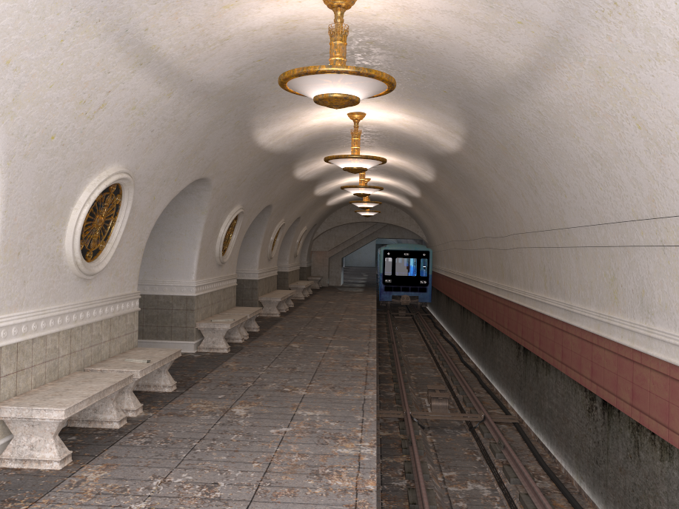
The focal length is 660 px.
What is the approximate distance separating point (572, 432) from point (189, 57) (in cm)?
653

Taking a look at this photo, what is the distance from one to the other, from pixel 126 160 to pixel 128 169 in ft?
0.63

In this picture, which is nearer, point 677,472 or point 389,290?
point 677,472

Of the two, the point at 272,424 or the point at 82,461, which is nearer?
the point at 82,461

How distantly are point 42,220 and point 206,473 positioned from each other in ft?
8.66

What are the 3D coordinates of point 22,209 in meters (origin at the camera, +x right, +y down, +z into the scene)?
(-2.63, -0.38, 5.44)

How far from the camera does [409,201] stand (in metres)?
23.8

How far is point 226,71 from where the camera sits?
22.5ft

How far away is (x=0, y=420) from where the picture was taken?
548cm

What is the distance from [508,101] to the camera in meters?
6.95

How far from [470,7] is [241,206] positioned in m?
8.40

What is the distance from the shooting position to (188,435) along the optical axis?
21.0ft

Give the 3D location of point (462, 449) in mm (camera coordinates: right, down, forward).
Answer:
(1862, 2955, 9976)

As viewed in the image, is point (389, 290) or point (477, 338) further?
point (389, 290)

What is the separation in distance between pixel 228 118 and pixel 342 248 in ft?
75.8

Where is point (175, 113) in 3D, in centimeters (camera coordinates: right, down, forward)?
(-177, -152, 704)

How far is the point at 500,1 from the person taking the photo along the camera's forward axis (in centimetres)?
492

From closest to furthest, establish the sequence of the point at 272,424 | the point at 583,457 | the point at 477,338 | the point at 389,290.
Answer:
1. the point at 272,424
2. the point at 583,457
3. the point at 477,338
4. the point at 389,290

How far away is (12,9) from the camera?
12.9 ft

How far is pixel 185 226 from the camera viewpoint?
11.1 m

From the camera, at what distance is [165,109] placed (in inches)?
267

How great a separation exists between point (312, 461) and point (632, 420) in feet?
10.8

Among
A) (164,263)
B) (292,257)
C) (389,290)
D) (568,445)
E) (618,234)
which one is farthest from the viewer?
(389,290)
